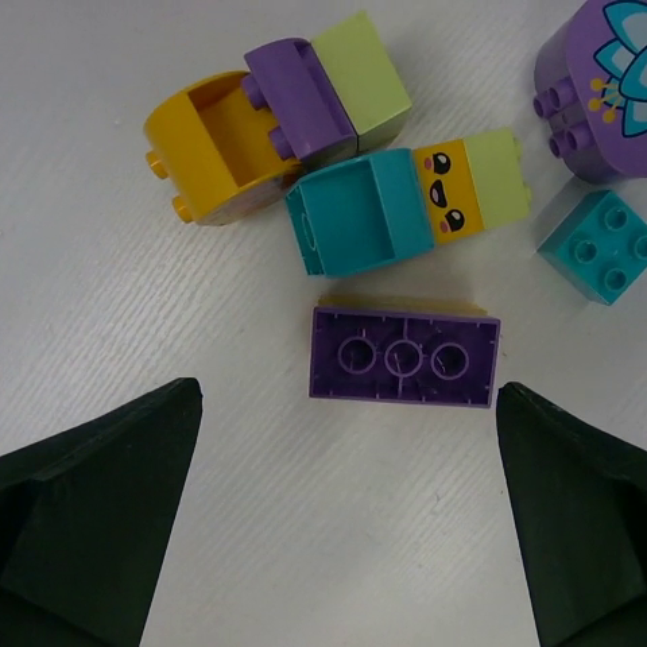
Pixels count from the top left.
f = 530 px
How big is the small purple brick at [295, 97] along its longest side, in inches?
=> 1.3 inches.
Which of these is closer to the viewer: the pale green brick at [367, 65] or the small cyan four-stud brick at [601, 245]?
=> The pale green brick.
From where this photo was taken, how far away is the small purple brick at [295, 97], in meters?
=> 0.145 meters.
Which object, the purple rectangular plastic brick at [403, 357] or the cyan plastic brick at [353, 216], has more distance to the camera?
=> The purple rectangular plastic brick.
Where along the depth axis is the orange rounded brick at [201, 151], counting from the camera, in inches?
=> 5.7 inches.
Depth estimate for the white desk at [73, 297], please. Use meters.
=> 0.214 meters.
